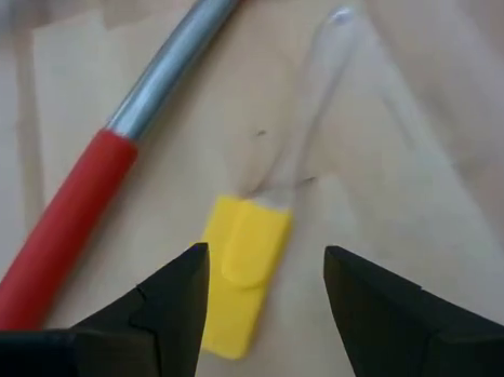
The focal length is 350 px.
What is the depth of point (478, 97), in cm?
16.5
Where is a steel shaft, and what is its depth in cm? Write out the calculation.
Pixel: (167, 70)
Opposite edges: (157, 53), (184, 73)
Apparent size = √((184 - 157)² + (73 - 53)²) = 34 px
True size ≈ 1.7 cm
Depth = focal length × true size / apparent size = 350 × 1.7 / 34 = 17.5 cm
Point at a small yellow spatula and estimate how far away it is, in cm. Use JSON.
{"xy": [243, 274], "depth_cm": 13.8}
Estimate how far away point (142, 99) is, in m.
0.163
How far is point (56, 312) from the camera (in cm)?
14.9
